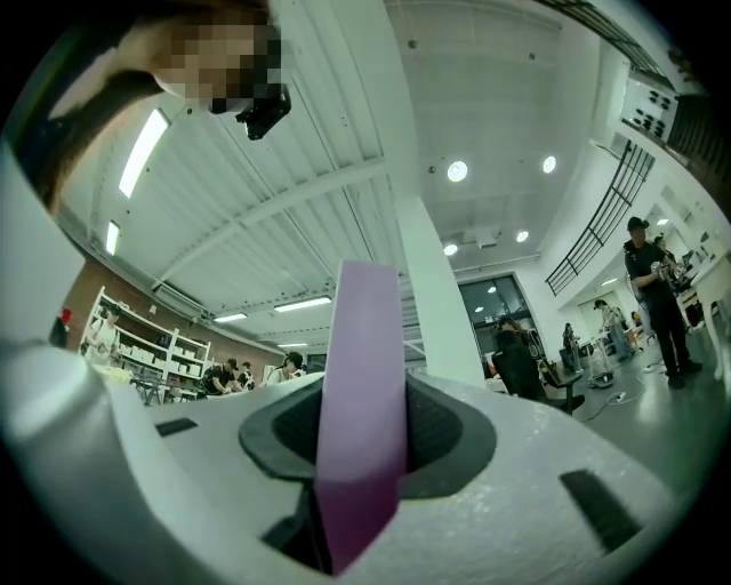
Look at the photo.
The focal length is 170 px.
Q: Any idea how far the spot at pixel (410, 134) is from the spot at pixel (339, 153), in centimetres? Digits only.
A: 65.4
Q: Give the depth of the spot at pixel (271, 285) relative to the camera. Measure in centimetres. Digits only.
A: 311.5
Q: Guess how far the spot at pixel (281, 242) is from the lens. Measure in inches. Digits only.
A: 88.3
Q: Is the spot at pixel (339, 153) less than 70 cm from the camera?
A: No
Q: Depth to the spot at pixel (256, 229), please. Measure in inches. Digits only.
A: 77.9
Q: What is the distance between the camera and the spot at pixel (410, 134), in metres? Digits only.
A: 1.099
